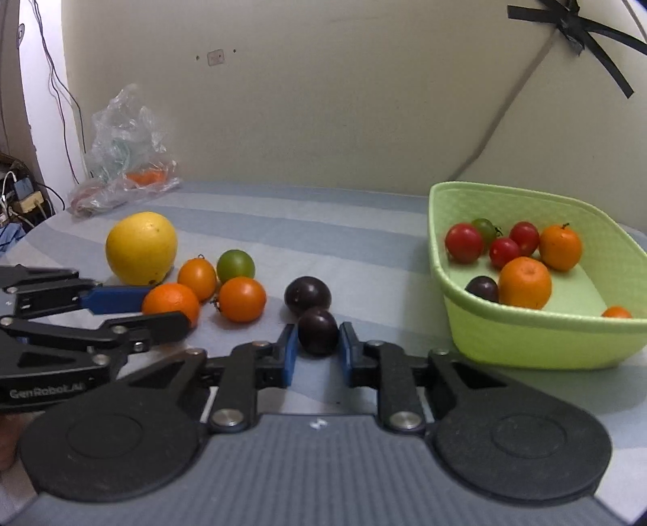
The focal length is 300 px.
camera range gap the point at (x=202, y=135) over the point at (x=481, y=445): 41.8 centimetres
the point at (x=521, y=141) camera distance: 28.5 centimetres
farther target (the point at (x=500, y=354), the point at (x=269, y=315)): The point at (x=269, y=315)
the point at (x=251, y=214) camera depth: 34.8 centimetres
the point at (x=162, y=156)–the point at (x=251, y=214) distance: 27.1 centimetres
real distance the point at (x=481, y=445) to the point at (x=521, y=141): 37.3 centimetres
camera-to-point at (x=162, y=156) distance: 47.5 centimetres
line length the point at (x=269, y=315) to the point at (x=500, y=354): 14.0 centimetres
